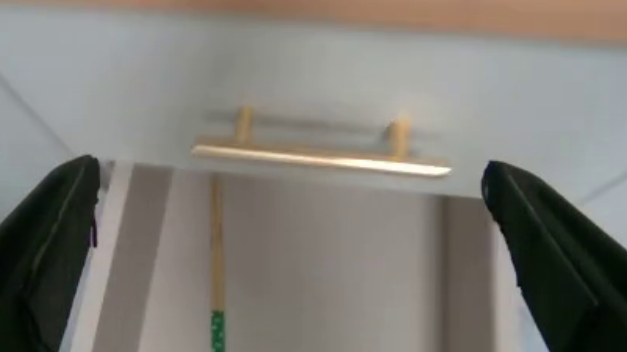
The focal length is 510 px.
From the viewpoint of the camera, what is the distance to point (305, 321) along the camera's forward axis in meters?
0.567

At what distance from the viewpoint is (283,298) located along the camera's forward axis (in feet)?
1.886

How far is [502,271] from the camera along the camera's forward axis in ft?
1.517

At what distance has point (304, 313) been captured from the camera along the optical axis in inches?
22.45

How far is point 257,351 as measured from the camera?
0.551 m

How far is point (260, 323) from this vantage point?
56.2 cm

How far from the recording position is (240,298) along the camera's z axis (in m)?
0.570

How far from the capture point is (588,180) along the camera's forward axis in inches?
17.18

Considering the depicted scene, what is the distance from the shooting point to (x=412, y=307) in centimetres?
58.0

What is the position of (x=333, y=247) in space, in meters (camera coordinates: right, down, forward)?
(0.021, 0.084, 0.601)
